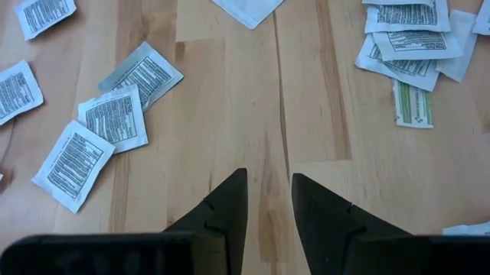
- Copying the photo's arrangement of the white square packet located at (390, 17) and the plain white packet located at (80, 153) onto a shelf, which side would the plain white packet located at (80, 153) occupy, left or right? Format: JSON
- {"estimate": "left"}
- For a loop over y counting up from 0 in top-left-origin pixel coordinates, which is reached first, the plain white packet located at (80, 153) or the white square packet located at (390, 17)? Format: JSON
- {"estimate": "the white square packet"}
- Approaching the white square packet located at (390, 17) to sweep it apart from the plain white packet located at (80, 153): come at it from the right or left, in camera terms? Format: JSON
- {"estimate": "left"}
